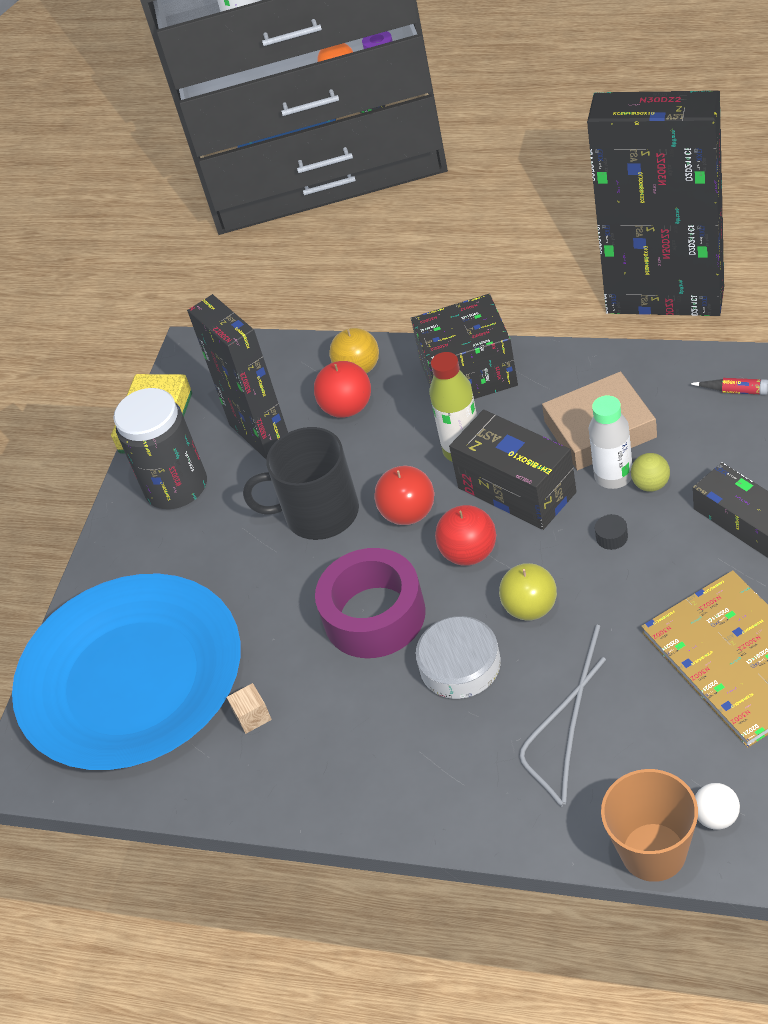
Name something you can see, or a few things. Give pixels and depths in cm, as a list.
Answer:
- mug (313, 500): 174.9 cm
- ball (650, 472): 172.8 cm

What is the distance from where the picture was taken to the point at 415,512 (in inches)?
69.05

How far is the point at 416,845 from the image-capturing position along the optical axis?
152.9 cm

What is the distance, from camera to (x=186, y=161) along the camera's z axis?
3.860m

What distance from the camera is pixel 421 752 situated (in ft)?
5.233

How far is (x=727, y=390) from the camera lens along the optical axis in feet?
5.979

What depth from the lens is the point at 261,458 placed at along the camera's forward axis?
6.231 feet

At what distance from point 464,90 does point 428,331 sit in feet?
7.002

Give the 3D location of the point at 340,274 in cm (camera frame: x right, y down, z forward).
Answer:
(-9.6, -52.3, 348.7)

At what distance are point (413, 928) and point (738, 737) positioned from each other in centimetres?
105.6

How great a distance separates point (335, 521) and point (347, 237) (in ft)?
6.194

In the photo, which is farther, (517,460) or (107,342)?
(107,342)

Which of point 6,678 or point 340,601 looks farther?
point 6,678

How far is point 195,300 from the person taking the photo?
351.8 centimetres

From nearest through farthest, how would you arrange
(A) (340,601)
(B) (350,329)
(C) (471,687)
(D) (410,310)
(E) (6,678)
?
(C) (471,687), (A) (340,601), (B) (350,329), (E) (6,678), (D) (410,310)

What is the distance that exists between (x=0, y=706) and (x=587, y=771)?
161.3cm

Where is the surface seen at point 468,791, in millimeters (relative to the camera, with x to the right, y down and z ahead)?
(83, 275, 1556)

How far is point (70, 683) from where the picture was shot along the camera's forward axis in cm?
172.6
